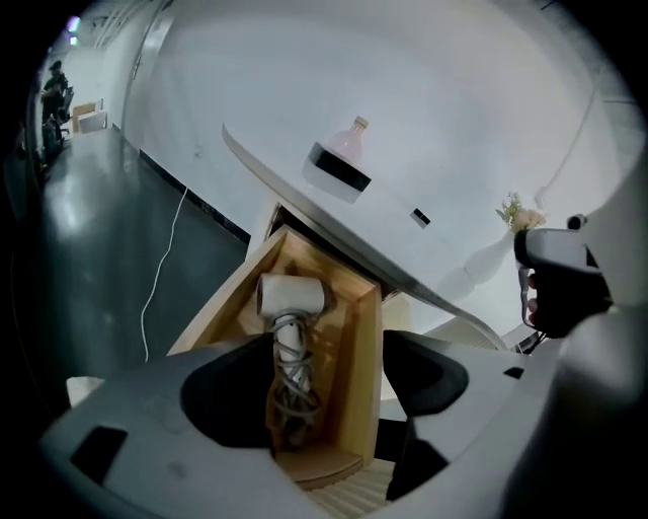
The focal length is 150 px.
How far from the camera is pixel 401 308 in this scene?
2.231ft

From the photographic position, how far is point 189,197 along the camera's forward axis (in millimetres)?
875

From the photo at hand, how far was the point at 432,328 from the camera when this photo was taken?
1.998 ft

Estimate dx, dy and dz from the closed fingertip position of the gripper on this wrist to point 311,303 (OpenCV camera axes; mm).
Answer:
(-31, 17, 122)

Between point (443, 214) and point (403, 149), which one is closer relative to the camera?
point (403, 149)

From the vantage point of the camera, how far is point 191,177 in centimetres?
80.0

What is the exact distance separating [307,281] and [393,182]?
22.02 inches

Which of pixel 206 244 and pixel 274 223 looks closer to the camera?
pixel 274 223

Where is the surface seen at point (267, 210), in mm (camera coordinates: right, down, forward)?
(-90, -74, 221)

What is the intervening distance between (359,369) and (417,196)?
2.141ft

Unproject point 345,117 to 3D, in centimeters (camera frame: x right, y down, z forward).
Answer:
(6.9, -50.3, 42.6)

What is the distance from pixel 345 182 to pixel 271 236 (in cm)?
13.9

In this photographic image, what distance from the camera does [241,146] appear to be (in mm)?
74

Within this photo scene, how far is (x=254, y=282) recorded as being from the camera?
0.740 feet

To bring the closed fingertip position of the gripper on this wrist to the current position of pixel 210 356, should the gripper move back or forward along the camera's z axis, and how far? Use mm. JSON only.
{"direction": "back", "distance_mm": 52}

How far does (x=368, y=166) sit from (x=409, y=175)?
17.3 cm

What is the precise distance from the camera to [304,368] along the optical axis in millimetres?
169

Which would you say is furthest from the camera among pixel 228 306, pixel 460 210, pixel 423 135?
pixel 460 210

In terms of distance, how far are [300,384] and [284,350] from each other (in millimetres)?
48

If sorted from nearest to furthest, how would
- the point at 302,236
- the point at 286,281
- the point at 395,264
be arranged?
1. the point at 395,264
2. the point at 286,281
3. the point at 302,236

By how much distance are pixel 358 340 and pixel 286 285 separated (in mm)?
150

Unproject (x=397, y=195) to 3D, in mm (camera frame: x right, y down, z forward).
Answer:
(297, -265, 579)

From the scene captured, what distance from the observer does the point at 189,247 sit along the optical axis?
2.408 ft

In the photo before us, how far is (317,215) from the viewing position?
7.7 cm

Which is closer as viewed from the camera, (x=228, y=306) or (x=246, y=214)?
(x=228, y=306)

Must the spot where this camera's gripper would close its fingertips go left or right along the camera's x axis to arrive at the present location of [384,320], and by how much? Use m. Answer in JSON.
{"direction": "right", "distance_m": 0.216}

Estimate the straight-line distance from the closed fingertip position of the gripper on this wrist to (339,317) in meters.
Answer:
0.218
